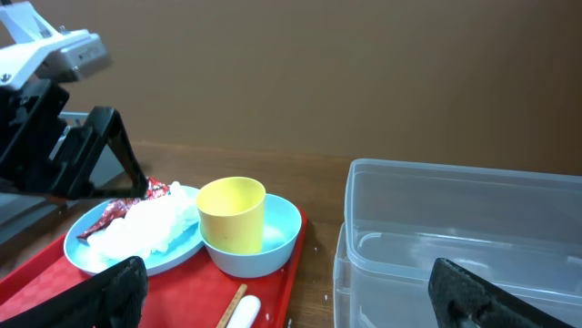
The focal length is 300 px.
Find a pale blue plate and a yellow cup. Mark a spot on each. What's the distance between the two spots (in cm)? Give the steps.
Pale blue plate: pixel (186, 244), depth ≈ 36.8 cm
Yellow cup: pixel (231, 197), depth ≈ 35.2 cm
Difference across the image ≈ 8.5 cm
Depth difference = 36.8 − 35.2 = 1.6 cm
Straight-line distance = √(difference across the image² + depth difference²) = √(8.5² + 1.6²) = 8.6 cm
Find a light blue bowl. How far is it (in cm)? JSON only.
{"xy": [253, 265], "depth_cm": 30.9}
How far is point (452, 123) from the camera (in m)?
0.556
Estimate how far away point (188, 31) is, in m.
0.580
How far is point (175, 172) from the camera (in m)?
0.564
